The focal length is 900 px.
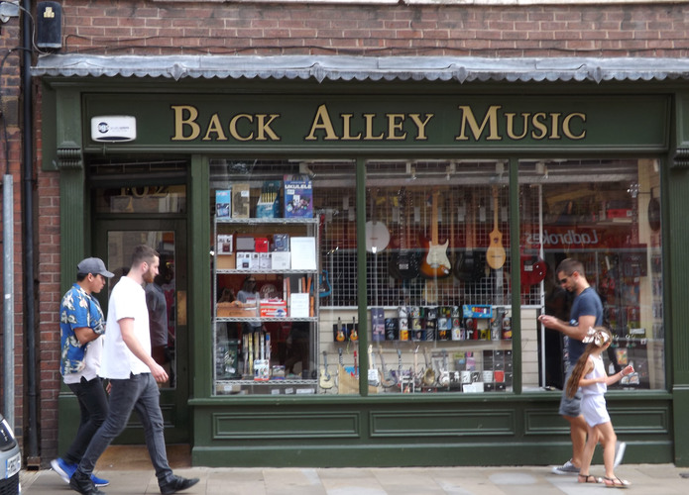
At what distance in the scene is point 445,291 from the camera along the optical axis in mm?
8734

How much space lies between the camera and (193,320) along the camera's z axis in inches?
325

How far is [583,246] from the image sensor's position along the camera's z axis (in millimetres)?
8883

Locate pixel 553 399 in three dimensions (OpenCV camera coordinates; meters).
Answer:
(1.95, 1.42, 8.39)

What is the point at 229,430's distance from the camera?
8.17 m

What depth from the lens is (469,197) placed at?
872 cm

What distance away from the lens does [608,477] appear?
293 inches

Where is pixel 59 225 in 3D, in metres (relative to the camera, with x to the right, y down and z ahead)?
(-2.57, -0.20, 8.12)

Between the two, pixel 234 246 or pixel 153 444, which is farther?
pixel 234 246

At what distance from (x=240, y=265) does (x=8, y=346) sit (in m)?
2.21

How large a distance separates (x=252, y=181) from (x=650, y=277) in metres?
3.98

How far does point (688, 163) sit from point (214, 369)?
4.82 metres

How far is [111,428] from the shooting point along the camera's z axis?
684cm

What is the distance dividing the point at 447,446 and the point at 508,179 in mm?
2591

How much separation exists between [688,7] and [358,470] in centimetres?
545

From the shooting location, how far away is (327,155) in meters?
8.45

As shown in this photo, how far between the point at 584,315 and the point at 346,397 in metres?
2.28

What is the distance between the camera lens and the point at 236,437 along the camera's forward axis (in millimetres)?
8156

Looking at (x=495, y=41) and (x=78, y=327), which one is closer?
(x=78, y=327)

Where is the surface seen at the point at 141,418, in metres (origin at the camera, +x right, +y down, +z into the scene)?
(-1.59, 1.34, 7.03)

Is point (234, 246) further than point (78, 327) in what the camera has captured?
Yes
